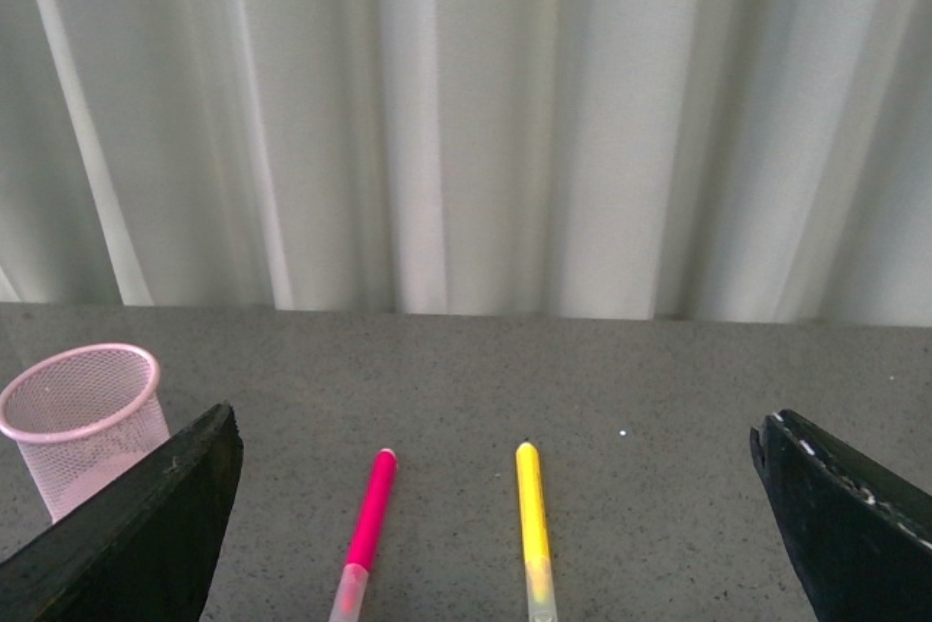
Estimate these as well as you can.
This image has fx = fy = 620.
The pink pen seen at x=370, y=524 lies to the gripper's left.
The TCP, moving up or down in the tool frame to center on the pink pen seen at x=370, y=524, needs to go 10.3 in down.
